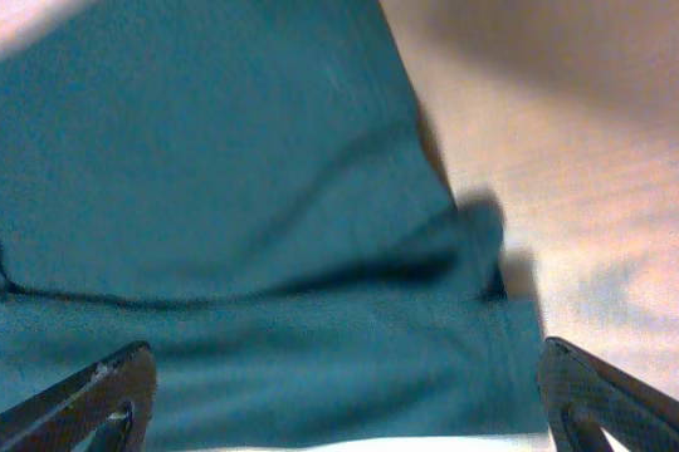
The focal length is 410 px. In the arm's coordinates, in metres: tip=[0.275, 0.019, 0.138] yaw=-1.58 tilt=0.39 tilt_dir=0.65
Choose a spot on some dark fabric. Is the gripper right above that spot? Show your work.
Dark fabric: pixel (189, 167)
Where the gripper would land: (408, 254)
Error right in the picture ≈ -0.143 m
Error up in the picture ≈ 0.051 m
Picture right, in the arm's axes = (cos(yaw), sin(yaw)) = (cos(-1.58), sin(-1.58)) = (-0.009, -1.000)
Picture up, in the arm's axes = (-sin(yaw), cos(yaw)) = (1.000, -0.009)
Move = error right · picture right + error up · picture up = -0.143 · (-0.009, -1.000) + 0.051 · (1.000, -0.009) = (0.052, 0.143) m
New position = tip + move = (0.275, 0.019) + (0.052, 0.143) = (0.327, 0.162) m
Length of the move = √(0.052² + 0.143²) = 0.152 m
Lined up (within 0.02 m)? 0.152 ≥ 0.02, so no
